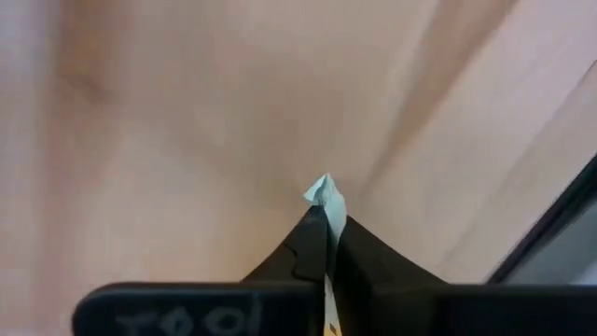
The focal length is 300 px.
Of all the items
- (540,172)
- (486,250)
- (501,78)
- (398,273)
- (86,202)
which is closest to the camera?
(398,273)

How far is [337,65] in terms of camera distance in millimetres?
94

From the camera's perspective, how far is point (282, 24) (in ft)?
0.272

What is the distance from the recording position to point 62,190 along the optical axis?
0.086 m

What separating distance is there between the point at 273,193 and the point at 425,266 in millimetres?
108

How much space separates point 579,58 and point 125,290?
17.4 centimetres

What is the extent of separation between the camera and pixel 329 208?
10.3 centimetres

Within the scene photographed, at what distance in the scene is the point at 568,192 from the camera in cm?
16.5

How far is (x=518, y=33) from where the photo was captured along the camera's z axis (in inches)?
4.28

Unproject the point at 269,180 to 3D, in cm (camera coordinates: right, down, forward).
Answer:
(-1.1, 0.3, 10.7)

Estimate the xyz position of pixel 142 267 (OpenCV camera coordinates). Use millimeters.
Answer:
(-57, 35, 108)

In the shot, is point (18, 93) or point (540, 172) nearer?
point (18, 93)

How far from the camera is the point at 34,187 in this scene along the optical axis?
3.29 inches

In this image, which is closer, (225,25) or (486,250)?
(225,25)

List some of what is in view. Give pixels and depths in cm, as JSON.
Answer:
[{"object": "small pale scrap", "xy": [326, 190], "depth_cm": 11.3}]

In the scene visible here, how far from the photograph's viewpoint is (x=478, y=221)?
16.2 centimetres

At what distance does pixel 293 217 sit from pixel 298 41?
64 millimetres

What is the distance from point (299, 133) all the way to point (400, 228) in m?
0.075
